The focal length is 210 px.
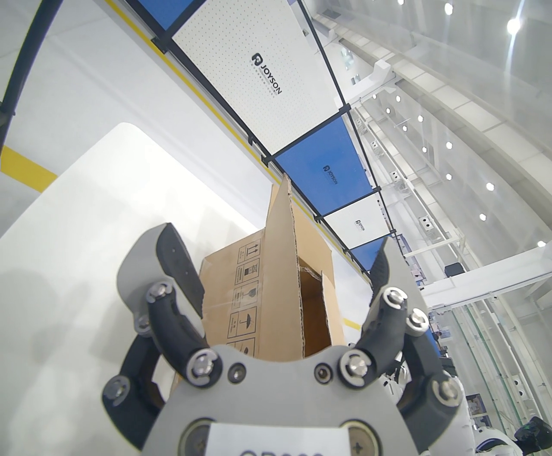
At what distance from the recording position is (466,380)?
4.731 metres

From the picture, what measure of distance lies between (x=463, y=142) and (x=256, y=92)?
19.476 ft

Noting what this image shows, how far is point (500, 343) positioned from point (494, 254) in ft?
7.166

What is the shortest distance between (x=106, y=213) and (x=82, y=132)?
98.3 cm

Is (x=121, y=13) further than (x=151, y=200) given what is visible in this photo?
Yes

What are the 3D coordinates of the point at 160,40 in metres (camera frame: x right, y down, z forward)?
(-1.042, -1.596, 1.637)

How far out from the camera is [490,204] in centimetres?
484.1

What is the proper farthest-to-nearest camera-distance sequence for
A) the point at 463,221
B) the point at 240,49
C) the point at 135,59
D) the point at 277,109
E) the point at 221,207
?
the point at 463,221 > the point at 277,109 > the point at 240,49 > the point at 135,59 > the point at 221,207

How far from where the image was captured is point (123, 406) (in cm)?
6.0

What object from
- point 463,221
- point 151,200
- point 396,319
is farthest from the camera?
point 463,221

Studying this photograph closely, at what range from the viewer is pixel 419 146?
6.374 m

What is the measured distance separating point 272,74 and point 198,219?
2.044 m

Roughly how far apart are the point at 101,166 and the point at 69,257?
157 millimetres

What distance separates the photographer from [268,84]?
1.973m

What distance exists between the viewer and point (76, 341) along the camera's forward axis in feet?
0.702

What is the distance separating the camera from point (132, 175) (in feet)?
1.170

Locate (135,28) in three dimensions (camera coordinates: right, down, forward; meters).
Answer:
(-1.144, -1.549, 1.461)

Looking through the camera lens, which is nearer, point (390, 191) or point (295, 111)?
point (295, 111)

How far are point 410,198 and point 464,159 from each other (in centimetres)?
163.4

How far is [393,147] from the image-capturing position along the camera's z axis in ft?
21.938

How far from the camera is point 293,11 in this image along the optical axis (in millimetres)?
1551

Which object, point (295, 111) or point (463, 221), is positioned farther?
point (463, 221)

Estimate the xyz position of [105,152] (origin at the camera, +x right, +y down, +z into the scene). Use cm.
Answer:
(-29.6, -12.6, 32.9)
